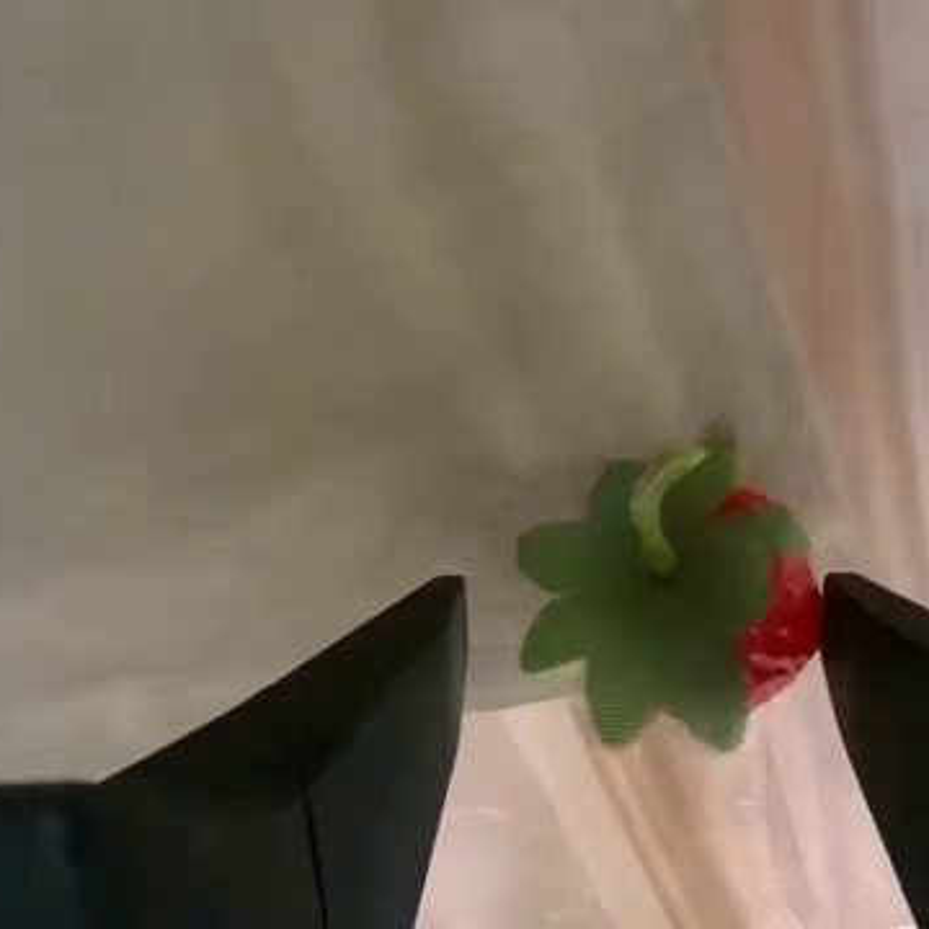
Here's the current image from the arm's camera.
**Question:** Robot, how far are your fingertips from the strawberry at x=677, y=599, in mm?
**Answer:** 4

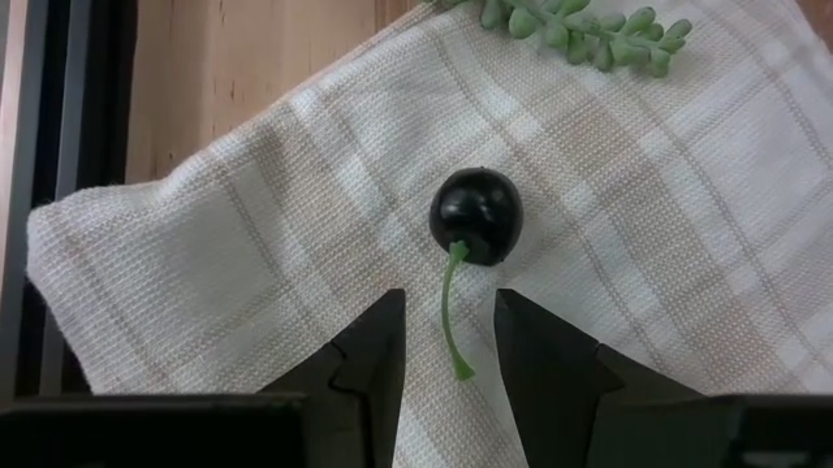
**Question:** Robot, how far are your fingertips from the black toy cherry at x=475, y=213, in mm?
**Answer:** 26

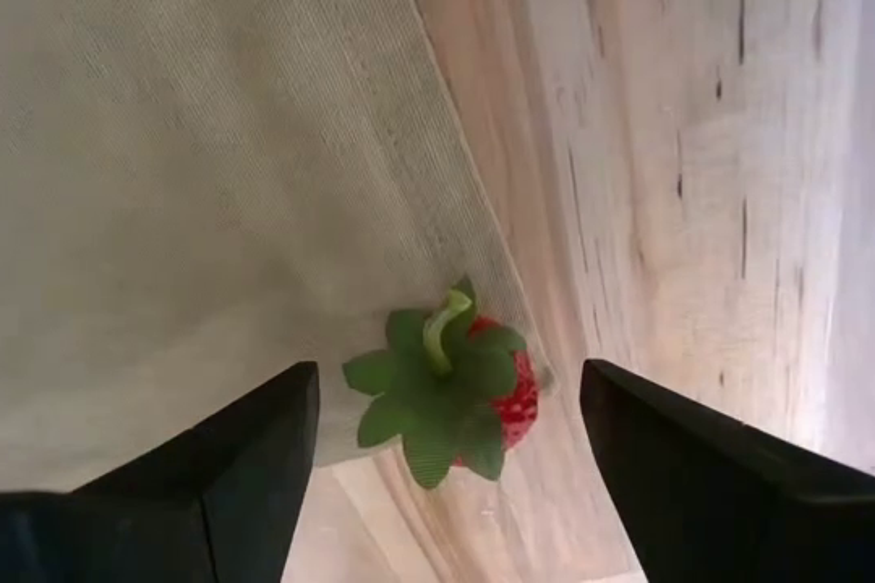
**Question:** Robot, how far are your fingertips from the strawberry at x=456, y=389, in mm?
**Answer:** 8

